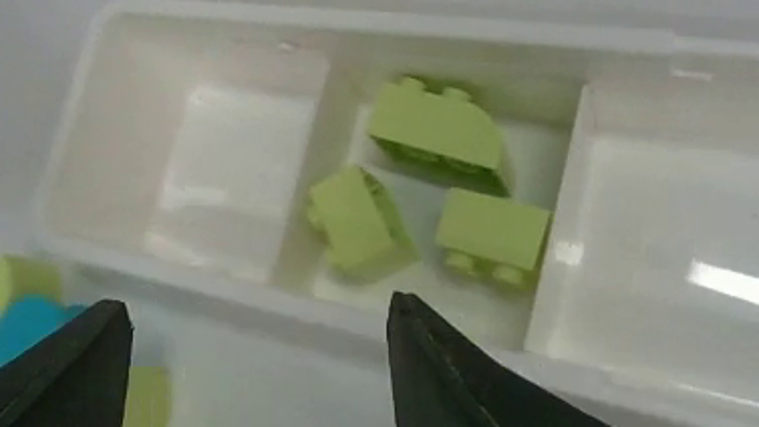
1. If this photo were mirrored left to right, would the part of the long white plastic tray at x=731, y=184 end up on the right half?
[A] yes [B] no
[B]
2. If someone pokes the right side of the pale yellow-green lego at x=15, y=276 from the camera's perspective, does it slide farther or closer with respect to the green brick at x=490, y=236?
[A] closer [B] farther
[B]
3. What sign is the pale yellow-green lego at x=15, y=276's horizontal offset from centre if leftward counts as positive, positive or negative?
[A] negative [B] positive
[B]
